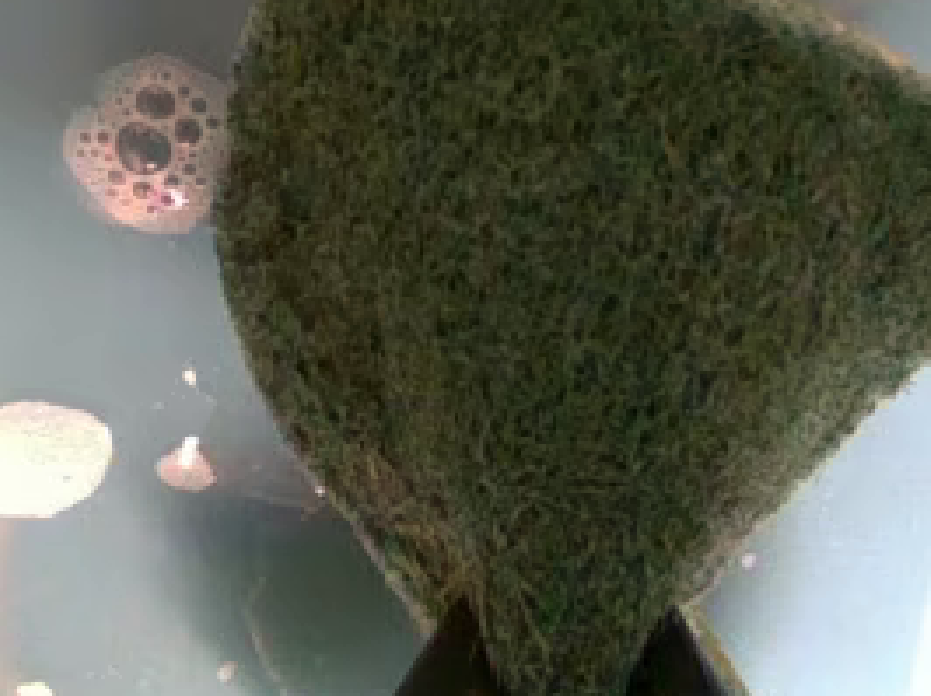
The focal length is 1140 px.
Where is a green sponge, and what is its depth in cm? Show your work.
Position in the image: (617, 222)
Edges: (240, 68), (768, 510)
Apparent span = sqrt((768 - 240)**2 + (510 - 68)**2) = 689 px
Physical span ~ 5.3 cm
Depth = focal length * physical span / apparent span = 1140 * 5.3 / 689 = 8.8 cm
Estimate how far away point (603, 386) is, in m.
0.082
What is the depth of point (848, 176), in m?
0.080
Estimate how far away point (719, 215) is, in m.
0.080
